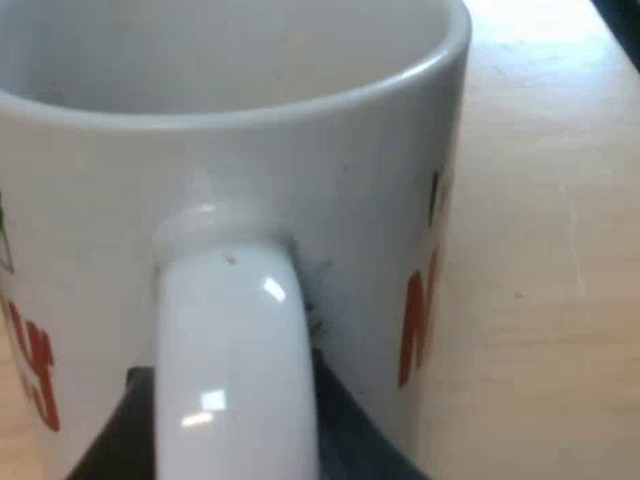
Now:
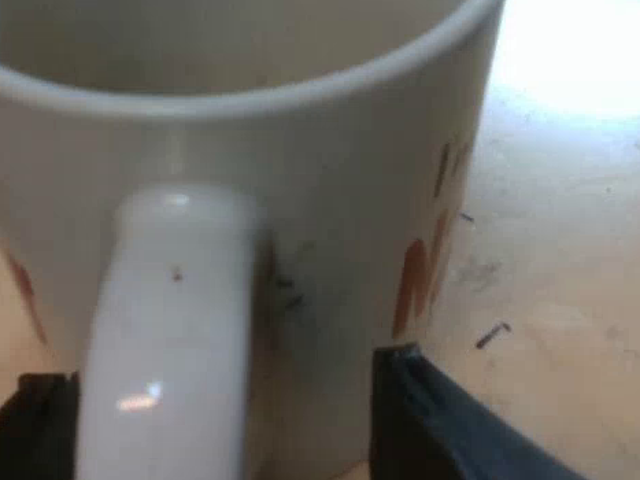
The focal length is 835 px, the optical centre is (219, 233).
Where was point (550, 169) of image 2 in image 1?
hidden
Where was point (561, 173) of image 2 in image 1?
hidden
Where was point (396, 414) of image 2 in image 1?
on the gripper
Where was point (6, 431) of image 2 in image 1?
on the gripper
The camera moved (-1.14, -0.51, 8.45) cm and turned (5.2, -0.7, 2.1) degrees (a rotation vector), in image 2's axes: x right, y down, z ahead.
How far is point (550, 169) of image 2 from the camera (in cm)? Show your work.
Match in image 1: hidden, so can't triangulate
Estimated depth ≈ 21.6 cm
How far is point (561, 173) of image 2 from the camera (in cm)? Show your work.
Match in image 1: hidden, so can't triangulate
Estimated depth ≈ 21.5 cm
